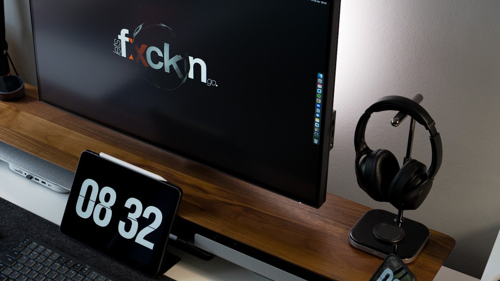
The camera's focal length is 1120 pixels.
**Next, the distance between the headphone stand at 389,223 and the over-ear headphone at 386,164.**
Around 0.13m

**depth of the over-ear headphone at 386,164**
Around 1.96m

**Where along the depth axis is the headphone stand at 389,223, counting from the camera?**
Around 2.03m

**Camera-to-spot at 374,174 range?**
Around 1.94m

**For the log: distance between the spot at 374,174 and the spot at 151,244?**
Around 0.44m

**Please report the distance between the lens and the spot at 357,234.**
Around 2.02m

